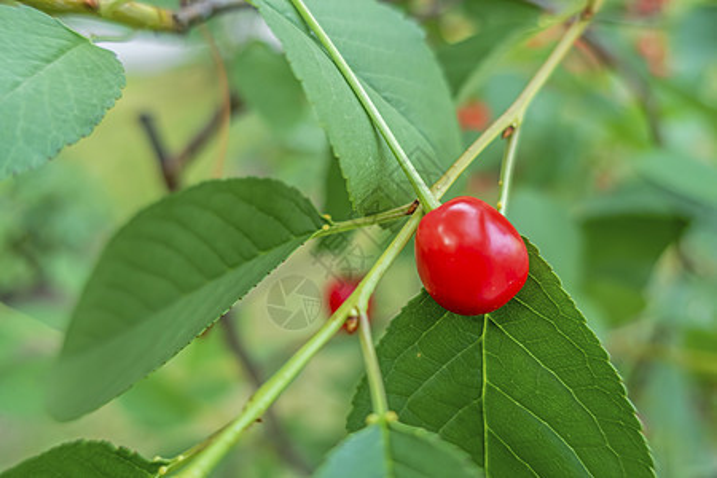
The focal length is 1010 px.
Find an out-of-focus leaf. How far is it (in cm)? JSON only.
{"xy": [172, 281], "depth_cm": 18.7}
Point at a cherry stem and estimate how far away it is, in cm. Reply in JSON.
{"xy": [372, 367], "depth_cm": 14.2}
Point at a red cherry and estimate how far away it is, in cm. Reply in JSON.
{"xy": [470, 257], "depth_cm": 14.4}
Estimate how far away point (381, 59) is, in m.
0.178
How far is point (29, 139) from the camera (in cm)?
14.9
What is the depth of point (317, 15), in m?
0.168
